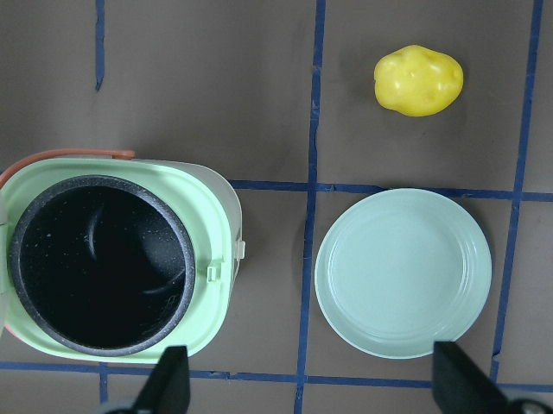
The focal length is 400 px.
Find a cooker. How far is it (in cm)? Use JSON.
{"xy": [217, 207], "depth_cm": 30.3}
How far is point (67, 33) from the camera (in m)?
0.445
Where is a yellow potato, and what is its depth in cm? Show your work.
Position in the image: (418, 79)
Endpoints: (375, 68), (459, 96)
Apparent size = sqrt((459 - 375)^2 + (96 - 68)^2) = 89 px
True size ≈ 9.1 cm
Depth = focal length * true size / apparent size = 400 * 9.1 / 89 = 40.9 cm
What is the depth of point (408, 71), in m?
0.402
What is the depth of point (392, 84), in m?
0.408
